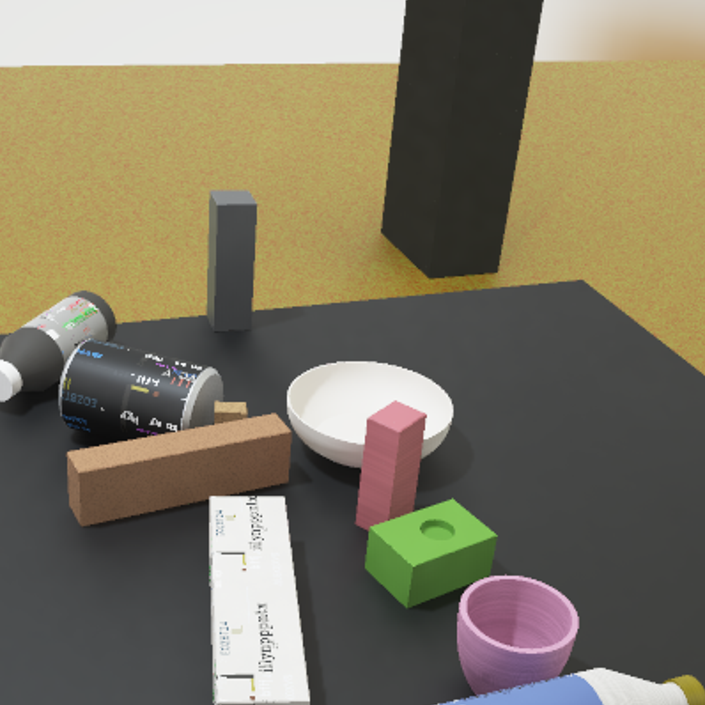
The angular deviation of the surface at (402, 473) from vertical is 0°.
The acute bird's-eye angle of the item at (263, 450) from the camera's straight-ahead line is 59°.
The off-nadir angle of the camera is 63°.
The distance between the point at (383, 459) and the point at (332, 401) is 18 centimetres.
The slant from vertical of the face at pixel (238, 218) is 0°.
